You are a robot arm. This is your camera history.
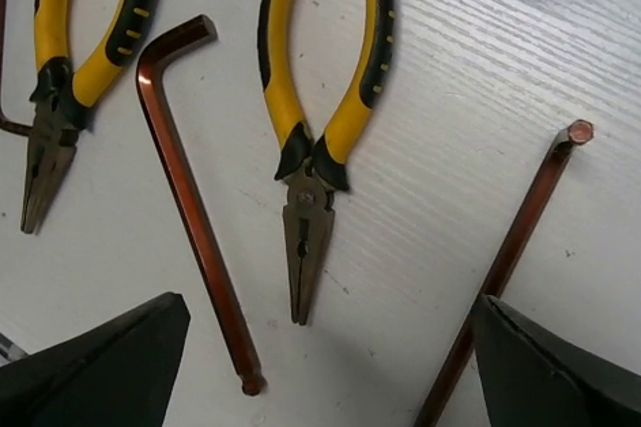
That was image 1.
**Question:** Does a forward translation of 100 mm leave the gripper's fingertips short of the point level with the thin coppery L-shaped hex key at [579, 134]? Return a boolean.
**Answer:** False

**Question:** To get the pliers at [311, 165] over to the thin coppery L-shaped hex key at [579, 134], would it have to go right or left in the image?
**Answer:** Right.

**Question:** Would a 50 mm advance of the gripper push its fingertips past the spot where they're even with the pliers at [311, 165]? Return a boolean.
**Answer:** False

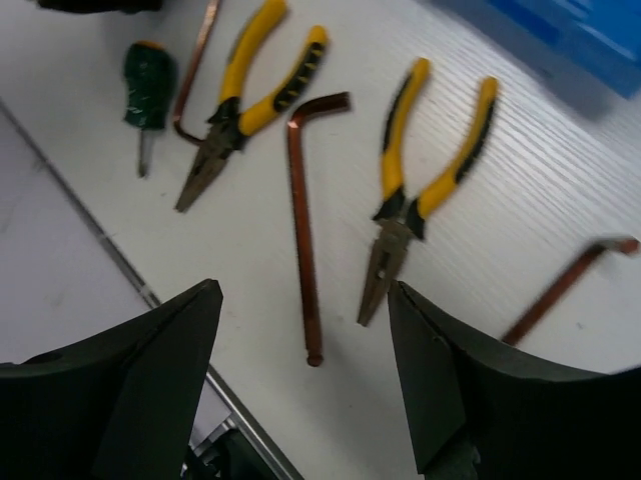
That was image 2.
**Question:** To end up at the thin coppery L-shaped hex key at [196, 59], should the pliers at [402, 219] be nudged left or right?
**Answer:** Left.

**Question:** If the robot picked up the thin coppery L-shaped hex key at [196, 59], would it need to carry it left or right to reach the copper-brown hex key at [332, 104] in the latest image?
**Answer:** Right.

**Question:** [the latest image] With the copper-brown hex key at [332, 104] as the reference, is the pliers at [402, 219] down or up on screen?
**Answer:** Down.

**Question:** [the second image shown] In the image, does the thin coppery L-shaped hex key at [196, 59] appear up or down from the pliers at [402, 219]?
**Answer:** Up.

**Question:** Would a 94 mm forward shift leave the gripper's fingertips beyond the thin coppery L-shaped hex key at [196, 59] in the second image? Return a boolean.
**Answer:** False

